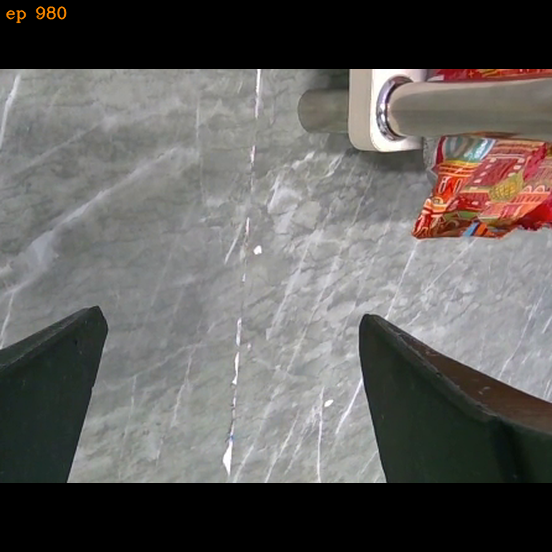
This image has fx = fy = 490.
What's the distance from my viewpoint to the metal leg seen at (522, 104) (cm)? The metal leg seen at (522, 104) lies at roughly 17.0 cm from the camera.
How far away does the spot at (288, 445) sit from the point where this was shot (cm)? The spot at (288, 445) lies at roughly 35.3 cm from the camera.
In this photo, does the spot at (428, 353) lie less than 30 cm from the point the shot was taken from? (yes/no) Yes
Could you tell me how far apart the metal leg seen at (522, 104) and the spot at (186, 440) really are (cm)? The real-world distance between the metal leg seen at (522, 104) and the spot at (186, 440) is approximately 24.7 cm.
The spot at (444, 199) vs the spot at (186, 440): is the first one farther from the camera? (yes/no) No
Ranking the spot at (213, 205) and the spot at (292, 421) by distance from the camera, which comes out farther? Of the spot at (213, 205) and the spot at (292, 421), the more distant from the viewpoint is the spot at (292, 421).
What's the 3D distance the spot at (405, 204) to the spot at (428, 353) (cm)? The spot at (428, 353) lies at a distance from the spot at (405, 204) of about 26.6 cm.
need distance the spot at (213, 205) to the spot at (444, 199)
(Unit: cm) Measured point to point, the spot at (213, 205) and the spot at (444, 199) are 11.8 cm apart.
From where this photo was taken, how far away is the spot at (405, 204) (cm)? The z-distance from the camera to the spot at (405, 204) is 35.9 cm.
